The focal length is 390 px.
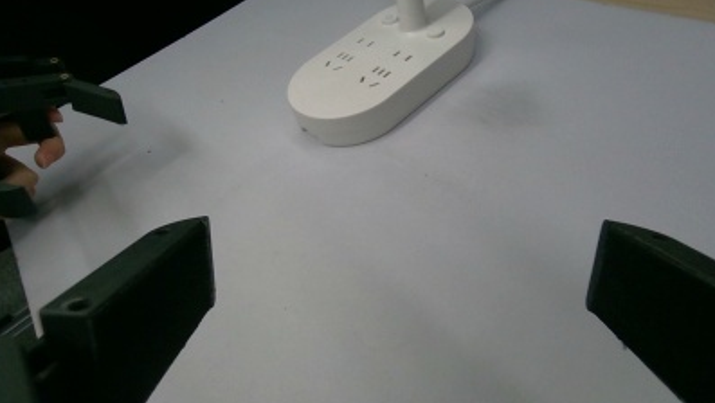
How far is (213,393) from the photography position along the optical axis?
21.3 cm

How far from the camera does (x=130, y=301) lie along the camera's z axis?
0.216 ft

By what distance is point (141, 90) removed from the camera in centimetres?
44.5

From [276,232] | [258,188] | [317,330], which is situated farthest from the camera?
[258,188]

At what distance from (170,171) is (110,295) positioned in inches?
12.13

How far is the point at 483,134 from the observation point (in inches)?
11.01

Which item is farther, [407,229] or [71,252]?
[71,252]

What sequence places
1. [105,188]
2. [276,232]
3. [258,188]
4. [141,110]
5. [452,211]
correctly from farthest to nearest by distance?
[141,110] → [105,188] → [258,188] → [276,232] → [452,211]

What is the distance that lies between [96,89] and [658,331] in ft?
1.141

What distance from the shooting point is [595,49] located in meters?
0.306

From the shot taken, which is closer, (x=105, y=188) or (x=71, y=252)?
(x=71, y=252)

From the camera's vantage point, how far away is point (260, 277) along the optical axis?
0.251 metres

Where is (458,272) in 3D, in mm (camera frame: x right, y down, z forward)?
(57, 40, 221)

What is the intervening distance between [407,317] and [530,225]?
0.089 m

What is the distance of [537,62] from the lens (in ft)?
1.028

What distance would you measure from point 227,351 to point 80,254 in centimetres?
16.8

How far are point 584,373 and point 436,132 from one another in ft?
0.591

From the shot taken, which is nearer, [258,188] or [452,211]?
[452,211]

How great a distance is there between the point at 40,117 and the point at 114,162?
82 millimetres

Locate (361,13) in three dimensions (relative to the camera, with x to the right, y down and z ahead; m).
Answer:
(0.004, -0.210, 0.434)

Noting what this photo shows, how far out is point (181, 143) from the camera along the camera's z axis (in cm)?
36.4

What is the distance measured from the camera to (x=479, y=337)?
19.6 cm

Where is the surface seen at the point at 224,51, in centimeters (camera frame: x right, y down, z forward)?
(-15.6, -17.6, 45.7)
